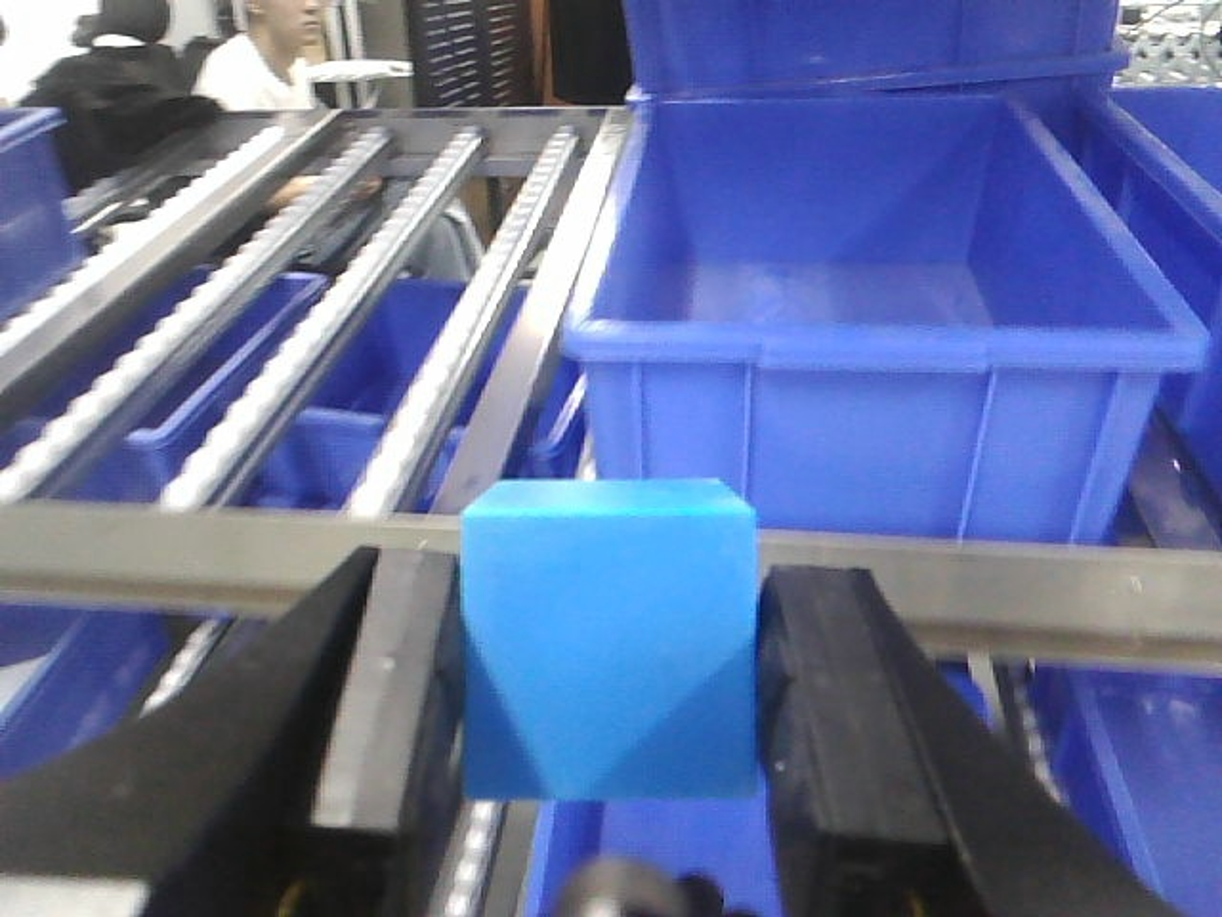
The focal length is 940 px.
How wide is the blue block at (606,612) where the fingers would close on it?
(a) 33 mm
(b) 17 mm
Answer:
(a)
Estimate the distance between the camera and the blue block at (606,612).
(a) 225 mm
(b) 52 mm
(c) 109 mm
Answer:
(c)
